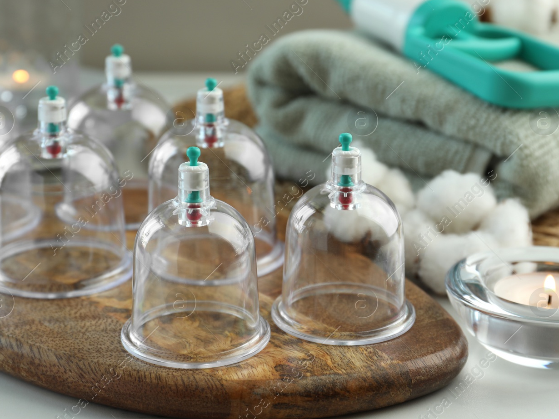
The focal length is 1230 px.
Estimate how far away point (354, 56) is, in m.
0.502
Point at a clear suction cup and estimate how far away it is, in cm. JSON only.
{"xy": [195, 280], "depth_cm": 41.8}
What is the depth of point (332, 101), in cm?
51.8
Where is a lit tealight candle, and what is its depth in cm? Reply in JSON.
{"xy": [551, 296], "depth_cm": 40.6}
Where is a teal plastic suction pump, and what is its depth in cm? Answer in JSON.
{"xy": [468, 44], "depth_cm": 49.7}
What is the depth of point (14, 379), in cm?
39.5
